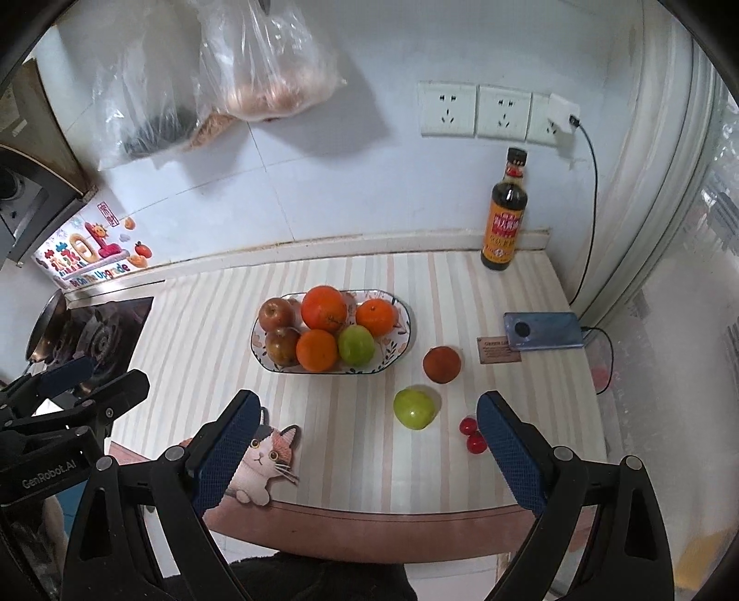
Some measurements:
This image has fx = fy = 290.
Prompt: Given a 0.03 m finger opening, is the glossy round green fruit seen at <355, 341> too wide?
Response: yes

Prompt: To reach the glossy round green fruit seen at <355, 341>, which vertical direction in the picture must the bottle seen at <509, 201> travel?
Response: down

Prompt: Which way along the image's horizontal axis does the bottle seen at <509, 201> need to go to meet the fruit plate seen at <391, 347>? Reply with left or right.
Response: left

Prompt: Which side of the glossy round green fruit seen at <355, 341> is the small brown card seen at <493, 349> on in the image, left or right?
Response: right

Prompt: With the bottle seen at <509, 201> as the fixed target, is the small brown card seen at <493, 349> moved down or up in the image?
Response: up

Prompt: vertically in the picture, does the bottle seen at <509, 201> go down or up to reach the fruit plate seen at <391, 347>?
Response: down

